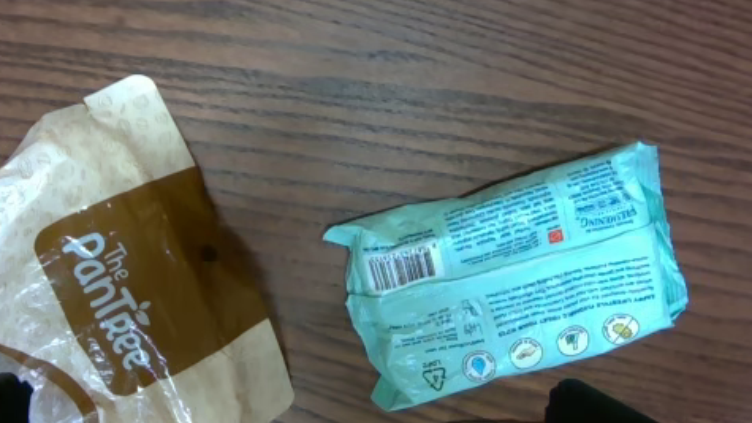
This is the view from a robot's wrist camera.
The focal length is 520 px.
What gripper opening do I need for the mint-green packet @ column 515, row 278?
7.3 cm
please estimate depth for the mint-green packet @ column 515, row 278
19.3 cm
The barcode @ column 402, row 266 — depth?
19.3 cm
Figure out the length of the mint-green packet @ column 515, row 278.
12.4 cm
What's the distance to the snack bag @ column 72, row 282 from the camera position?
18.0 cm
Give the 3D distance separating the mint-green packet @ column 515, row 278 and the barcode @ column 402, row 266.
4.3 cm
